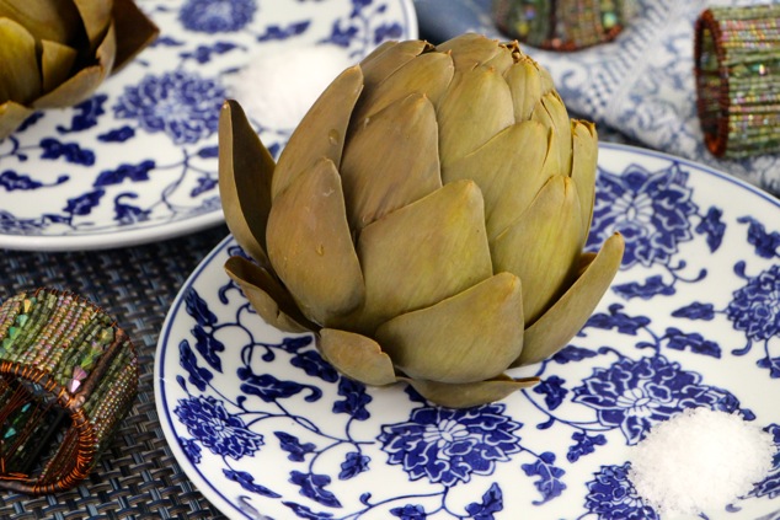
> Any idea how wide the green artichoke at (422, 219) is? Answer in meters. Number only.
0.108
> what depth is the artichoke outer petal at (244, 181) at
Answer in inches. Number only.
20.1
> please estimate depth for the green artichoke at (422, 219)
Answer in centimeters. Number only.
46.5
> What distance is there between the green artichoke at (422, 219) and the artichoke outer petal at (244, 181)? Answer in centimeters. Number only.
6.9
